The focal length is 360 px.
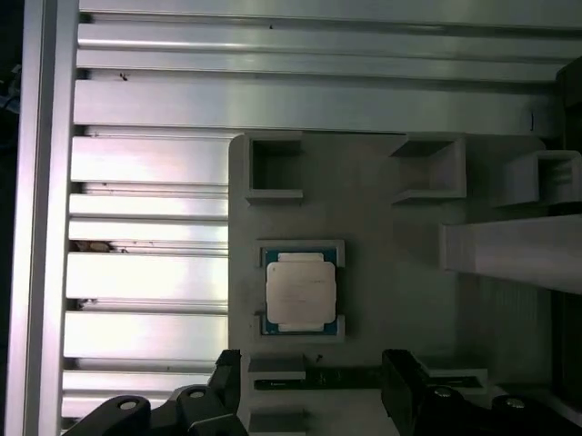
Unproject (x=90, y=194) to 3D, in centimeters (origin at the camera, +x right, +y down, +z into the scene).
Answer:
(-13.7, -2.0, 24.6)

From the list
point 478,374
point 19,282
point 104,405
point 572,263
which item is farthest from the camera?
point 19,282

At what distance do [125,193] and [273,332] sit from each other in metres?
0.138

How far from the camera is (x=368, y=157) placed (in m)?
0.242

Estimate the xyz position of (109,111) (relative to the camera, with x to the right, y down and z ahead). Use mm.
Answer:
(-124, -78, 247)

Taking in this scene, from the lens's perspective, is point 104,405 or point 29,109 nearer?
point 104,405

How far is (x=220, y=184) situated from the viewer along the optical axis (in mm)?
246

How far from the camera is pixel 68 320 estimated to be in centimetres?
24.2

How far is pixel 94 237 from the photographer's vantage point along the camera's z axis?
245mm

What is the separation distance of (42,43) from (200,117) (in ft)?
0.399

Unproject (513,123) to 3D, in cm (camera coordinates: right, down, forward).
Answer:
(15.7, -7.1, 25.1)

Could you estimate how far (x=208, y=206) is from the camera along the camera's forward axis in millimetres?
246

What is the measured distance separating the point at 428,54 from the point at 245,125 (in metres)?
0.139

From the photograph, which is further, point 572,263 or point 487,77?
point 487,77

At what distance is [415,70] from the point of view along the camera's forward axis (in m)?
0.252

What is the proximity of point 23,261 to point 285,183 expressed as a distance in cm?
18.5

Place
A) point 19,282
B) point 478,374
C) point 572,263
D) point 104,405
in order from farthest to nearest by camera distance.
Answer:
1. point 19,282
2. point 478,374
3. point 572,263
4. point 104,405

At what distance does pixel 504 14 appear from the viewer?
0.254 metres

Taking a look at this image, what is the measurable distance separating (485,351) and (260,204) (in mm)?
180

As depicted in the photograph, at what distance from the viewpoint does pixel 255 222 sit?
0.239 meters

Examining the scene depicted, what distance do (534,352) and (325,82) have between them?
0.234 metres

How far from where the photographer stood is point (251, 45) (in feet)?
0.822
